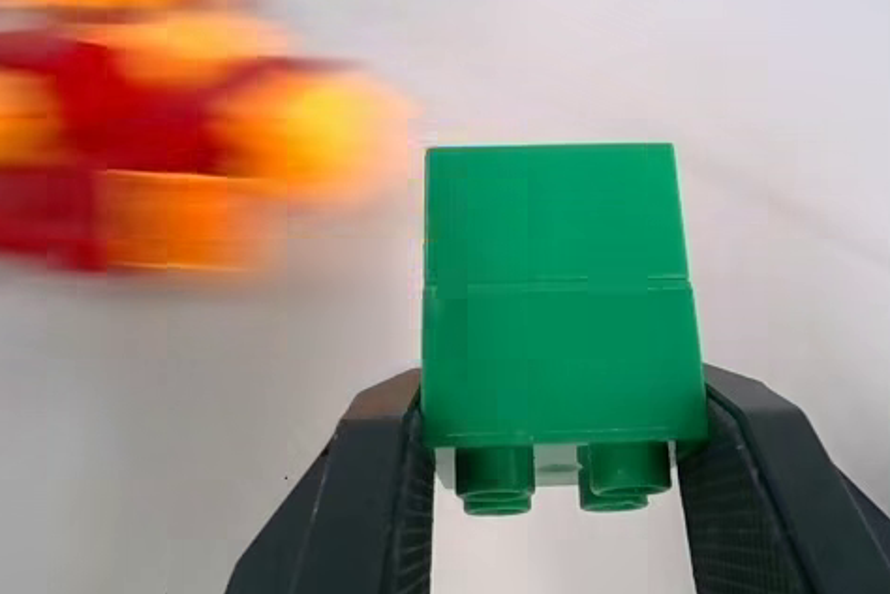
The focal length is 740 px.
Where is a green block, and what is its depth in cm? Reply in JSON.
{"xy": [562, 320], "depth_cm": 8.7}
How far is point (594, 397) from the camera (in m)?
0.08
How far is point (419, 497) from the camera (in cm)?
7.8
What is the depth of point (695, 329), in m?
0.09
